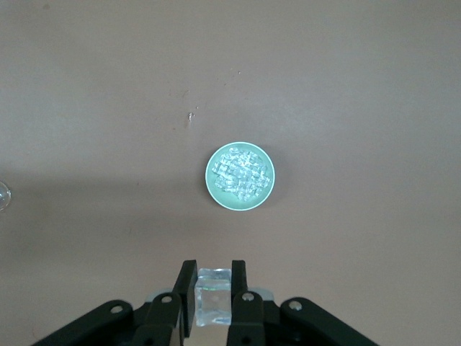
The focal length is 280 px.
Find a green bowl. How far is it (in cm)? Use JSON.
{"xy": [227, 200], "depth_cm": 57.1}
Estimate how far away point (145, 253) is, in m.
0.615
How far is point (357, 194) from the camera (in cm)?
59.4
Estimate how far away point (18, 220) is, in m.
0.612
